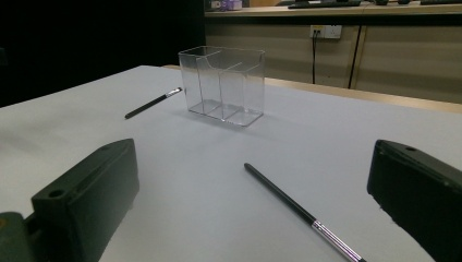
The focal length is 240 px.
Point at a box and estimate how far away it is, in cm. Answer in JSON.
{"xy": [221, 70], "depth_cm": 33.2}
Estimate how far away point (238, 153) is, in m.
0.301
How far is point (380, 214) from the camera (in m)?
0.206
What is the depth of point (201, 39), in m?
1.435
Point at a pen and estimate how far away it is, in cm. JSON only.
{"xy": [321, 229], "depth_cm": 19.5}
